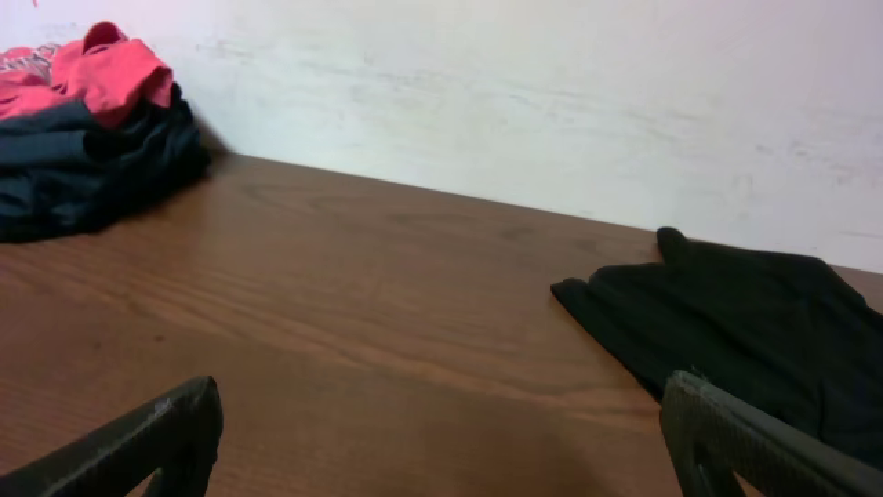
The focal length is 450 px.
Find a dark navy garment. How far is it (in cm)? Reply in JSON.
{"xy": [87, 173], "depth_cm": 41.0}
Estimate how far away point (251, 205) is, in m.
0.528
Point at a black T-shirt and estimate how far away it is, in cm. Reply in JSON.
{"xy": [749, 318], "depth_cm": 42.4}
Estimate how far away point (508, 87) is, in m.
0.544
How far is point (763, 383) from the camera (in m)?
0.350
